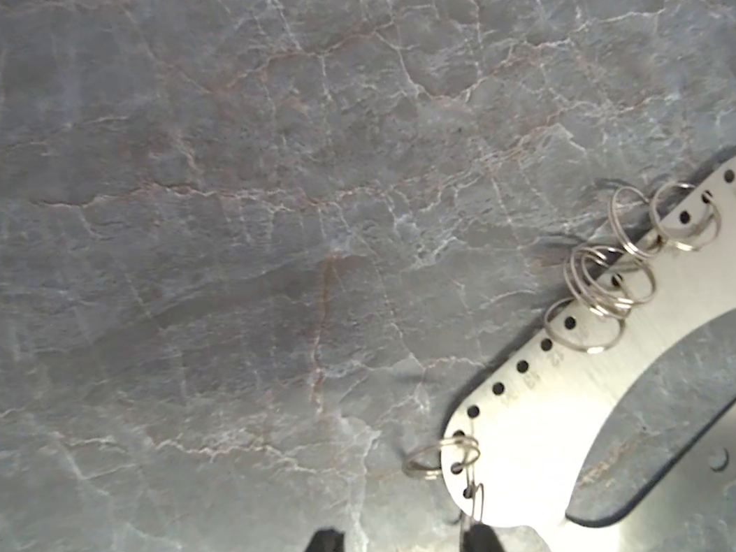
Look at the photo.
1. Give me the depth of pixel (556, 127).
0.149m
2. What is the depth value of pixel (32, 325)?
0.137m
3. I need to know: is pixel (679, 253) over 0.11m from the camera? Write 1 for yes and 0 for no.
1
4. Estimate how far pixel (313, 483) lies from pixel (679, 253) in the physical scene.
0.135m
5. What's the camera depth reading for pixel (365, 323)?
0.144m
